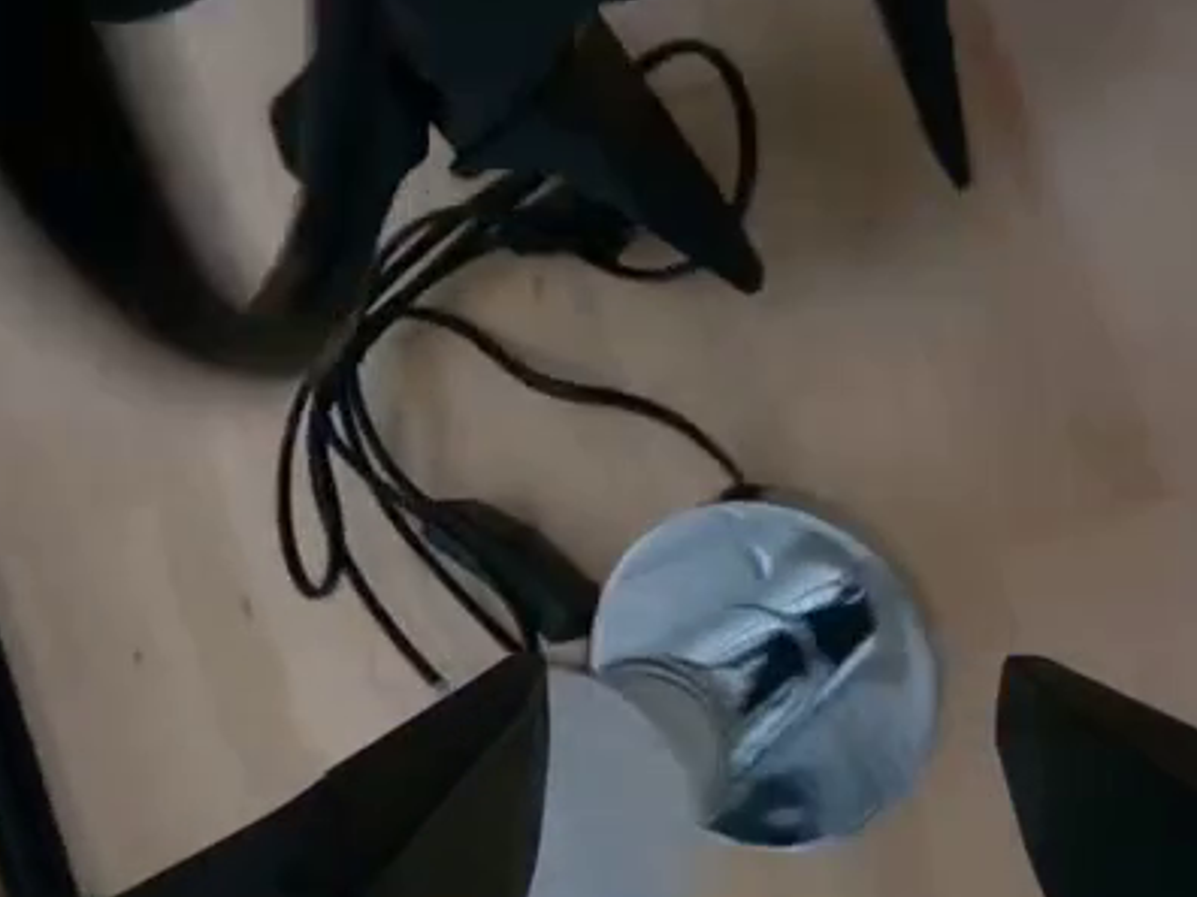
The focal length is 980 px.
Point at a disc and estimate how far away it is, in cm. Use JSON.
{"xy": [769, 678], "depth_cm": 25.6}
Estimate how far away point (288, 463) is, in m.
0.338
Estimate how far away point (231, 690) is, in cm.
36.3
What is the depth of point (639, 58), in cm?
26.9
